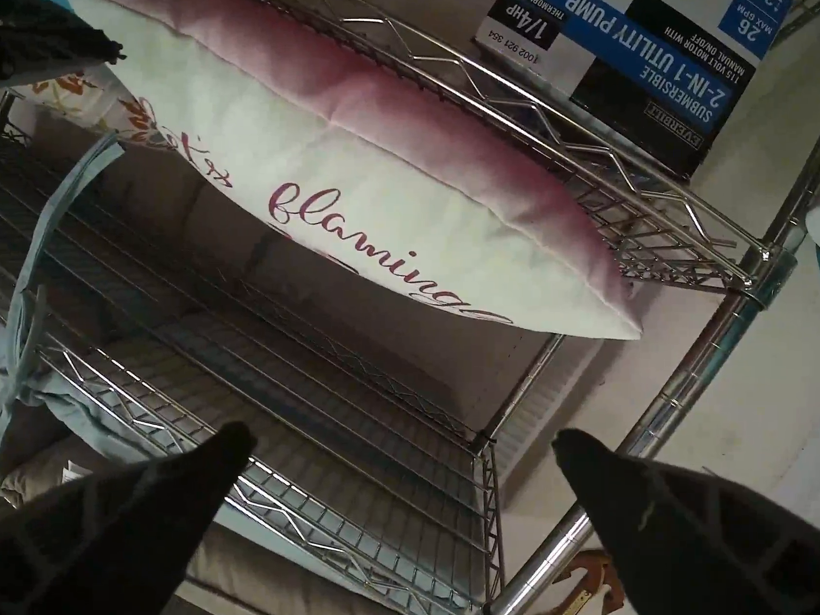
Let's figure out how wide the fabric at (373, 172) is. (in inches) approx. 5.8 in
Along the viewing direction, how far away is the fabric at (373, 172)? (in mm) approx. 318 mm
